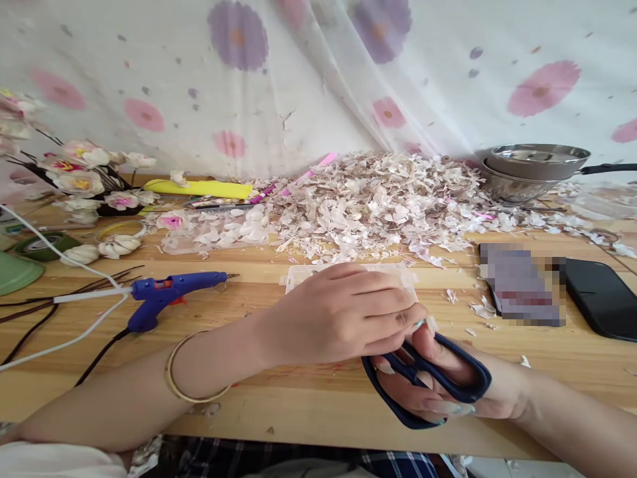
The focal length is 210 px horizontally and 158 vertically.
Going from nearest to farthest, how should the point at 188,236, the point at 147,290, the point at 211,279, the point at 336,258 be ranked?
the point at 147,290, the point at 211,279, the point at 336,258, the point at 188,236

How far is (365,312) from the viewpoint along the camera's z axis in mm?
127

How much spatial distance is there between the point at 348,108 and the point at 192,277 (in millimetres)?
474

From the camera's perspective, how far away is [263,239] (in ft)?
1.303

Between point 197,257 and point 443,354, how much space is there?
39.6cm

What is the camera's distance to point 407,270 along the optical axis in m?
0.331

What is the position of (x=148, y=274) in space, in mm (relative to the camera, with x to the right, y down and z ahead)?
(-287, 79, 367)

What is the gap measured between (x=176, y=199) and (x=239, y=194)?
6.67 inches

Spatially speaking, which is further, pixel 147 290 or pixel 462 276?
pixel 462 276

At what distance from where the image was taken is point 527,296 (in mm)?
293

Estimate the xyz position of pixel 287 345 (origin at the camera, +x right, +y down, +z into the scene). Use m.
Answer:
(-0.020, 0.095, 0.140)

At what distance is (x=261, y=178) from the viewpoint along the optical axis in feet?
1.869

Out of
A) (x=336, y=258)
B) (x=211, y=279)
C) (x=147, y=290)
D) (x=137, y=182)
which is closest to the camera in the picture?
(x=147, y=290)

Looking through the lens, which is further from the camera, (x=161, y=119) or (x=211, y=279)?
(x=161, y=119)

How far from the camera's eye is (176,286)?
0.265 meters

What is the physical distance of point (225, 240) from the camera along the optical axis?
40.3cm

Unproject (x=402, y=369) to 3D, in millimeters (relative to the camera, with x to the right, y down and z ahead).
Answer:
(64, 132, 155)

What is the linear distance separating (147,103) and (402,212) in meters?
0.587

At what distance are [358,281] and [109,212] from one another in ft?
2.356

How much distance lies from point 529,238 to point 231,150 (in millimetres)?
687

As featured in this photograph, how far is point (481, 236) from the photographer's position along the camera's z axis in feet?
1.240

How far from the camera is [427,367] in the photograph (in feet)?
0.495

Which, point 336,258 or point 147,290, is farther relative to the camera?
point 336,258
